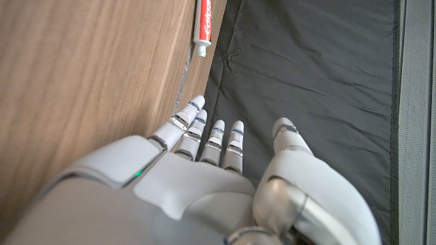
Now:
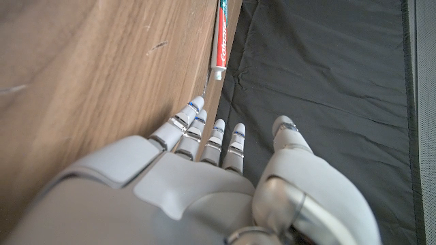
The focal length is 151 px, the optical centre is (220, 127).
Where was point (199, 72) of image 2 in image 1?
[178, 43]
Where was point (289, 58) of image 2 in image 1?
[281, 41]
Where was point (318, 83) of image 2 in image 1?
[309, 68]
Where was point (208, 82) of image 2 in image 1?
[191, 58]
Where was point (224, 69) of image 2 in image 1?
[209, 44]
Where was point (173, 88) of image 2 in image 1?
[139, 53]
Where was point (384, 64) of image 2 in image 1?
[374, 51]
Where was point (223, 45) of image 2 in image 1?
[207, 15]
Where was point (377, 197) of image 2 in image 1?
[358, 182]
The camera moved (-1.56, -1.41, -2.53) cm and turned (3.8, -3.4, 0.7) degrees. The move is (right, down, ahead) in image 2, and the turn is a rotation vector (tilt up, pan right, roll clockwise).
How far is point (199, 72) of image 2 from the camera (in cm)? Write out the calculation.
In image 1: (178, 43)
Lens distortion: small, but non-square pixels can throw off triangulation
Estimated depth ≈ 28.5 cm
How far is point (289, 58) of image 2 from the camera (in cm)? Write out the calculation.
In image 1: (281, 41)
Lens distortion: small, but non-square pixels can throw off triangulation
Estimated depth ≈ 66.3 cm
